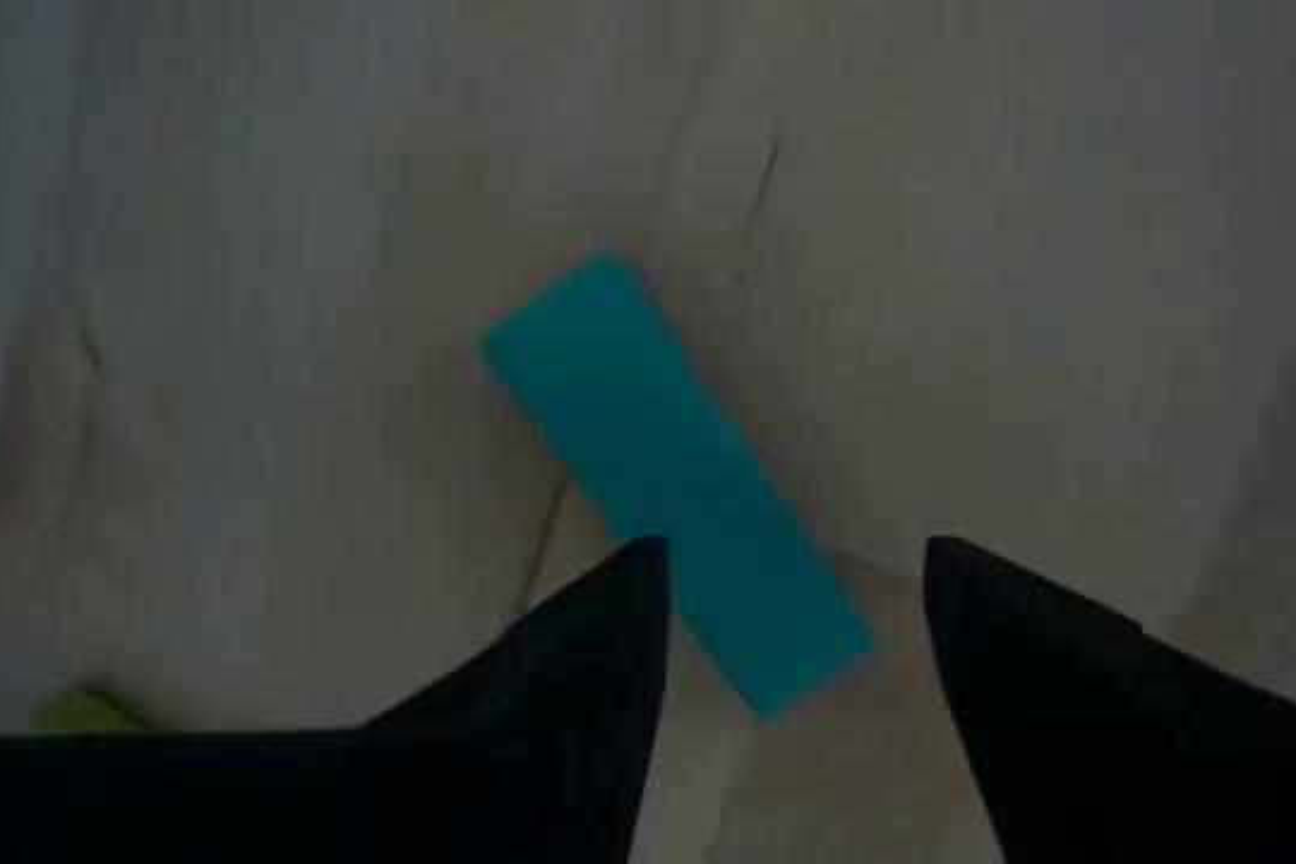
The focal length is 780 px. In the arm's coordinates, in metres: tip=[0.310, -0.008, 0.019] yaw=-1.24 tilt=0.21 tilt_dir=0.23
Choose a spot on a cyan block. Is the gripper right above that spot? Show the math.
Cyan block: pixel (673, 481)
Where the gripper would land: (792, 542)
Error right in the image ≈ -0.019 m
Error up in the image ≈ 0.011 m
Image right, in the arm's axes = (cos(yaw), sin(yaw)) = (cos(-1.24), sin(-1.24)) = (0.325, -0.946)
Image up, in the arm's axes = (-sin(yaw), cos(yaw)) = (0.946, 0.325)
Move = error right × image right + error up × image up = -0.019 × (0.325, -0.946) + 0.011 × (0.946, 0.325) = (0.004, 0.022) m
Target = tip + move = (0.310, -0.008) + (0.004, 0.022) = (0.314, 0.014) m
Length of the move = √(0.004² + 0.022²) = 0.022 m
Lined up (within 0.02 m)? 0.022 ≥ 0.02, so no
